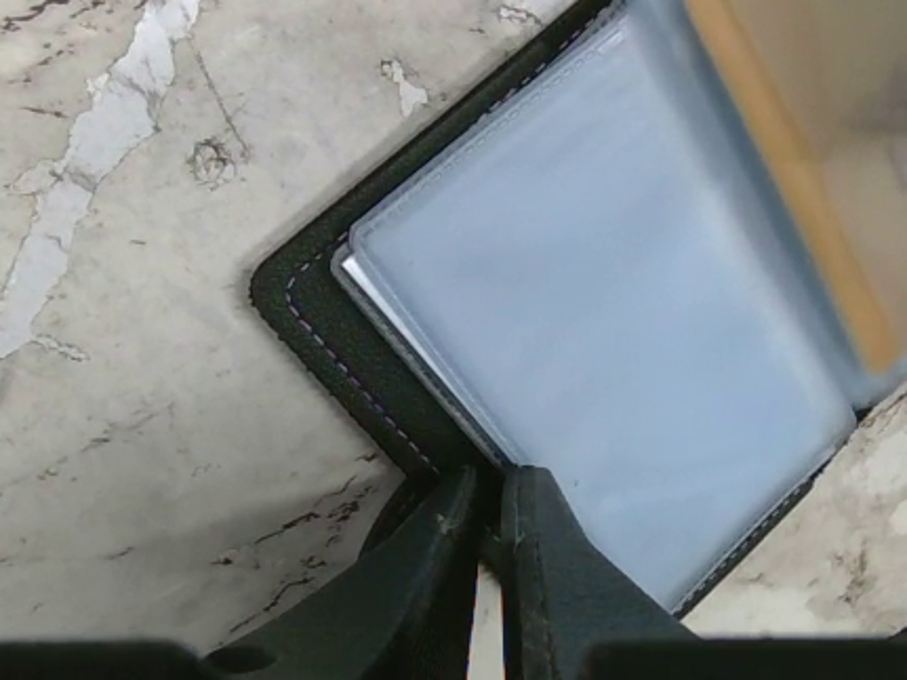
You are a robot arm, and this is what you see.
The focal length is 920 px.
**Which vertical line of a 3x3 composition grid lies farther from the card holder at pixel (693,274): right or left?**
left

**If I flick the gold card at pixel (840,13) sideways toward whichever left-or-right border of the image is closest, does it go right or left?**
right

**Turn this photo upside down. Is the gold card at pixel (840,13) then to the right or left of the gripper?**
left

